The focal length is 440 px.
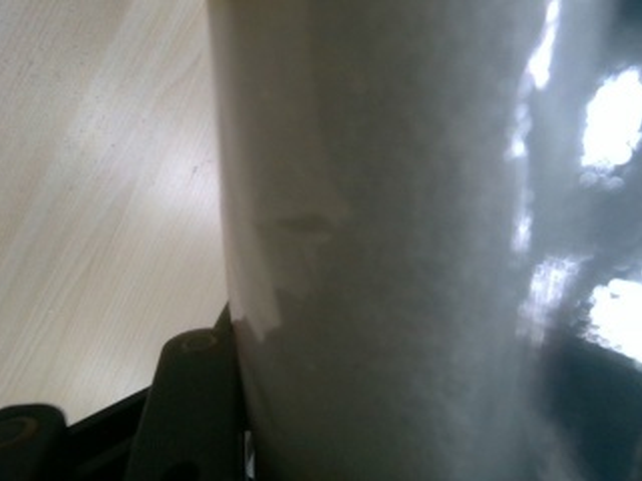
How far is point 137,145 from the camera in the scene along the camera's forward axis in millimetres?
256

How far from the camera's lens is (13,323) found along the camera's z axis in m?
0.23

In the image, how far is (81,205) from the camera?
0.767ft

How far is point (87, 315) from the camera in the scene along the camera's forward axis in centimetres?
28.8

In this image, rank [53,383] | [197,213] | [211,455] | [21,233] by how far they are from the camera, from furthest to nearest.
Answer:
[197,213], [53,383], [21,233], [211,455]

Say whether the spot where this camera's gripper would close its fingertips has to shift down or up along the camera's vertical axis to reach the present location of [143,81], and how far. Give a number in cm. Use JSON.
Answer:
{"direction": "up", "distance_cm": 9.1}

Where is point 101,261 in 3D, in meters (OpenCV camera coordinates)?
(-0.136, 0.013, 0.277)

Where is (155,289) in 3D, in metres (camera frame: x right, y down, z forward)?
(-0.137, 0.041, 0.369)

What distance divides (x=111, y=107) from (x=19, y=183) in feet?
0.19

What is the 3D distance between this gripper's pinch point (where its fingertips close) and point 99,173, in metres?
0.19

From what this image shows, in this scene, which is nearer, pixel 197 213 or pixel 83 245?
pixel 83 245

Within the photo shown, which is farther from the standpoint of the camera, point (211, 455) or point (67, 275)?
point (67, 275)

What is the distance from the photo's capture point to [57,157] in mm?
204

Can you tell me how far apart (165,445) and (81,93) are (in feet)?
0.63

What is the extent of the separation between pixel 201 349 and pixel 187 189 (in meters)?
0.28

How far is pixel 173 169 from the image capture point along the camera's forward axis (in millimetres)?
307

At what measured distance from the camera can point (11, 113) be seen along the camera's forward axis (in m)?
0.17

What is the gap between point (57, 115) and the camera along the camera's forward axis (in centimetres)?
19.3

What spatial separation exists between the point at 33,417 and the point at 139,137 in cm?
22.3

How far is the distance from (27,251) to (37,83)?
0.265ft

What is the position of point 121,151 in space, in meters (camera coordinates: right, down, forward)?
(-0.110, -0.049, 0.246)

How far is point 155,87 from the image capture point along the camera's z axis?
9.76 inches

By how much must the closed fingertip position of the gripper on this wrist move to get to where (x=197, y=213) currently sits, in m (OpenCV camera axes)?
(-0.119, -0.030, 0.266)

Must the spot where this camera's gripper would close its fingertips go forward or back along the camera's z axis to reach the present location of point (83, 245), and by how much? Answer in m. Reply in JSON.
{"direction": "forward", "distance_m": 0.140}

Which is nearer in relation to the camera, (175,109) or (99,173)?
(99,173)

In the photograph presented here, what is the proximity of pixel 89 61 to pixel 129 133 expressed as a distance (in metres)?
0.05

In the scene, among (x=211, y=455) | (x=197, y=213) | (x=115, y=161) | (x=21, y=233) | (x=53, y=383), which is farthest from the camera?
(x=197, y=213)
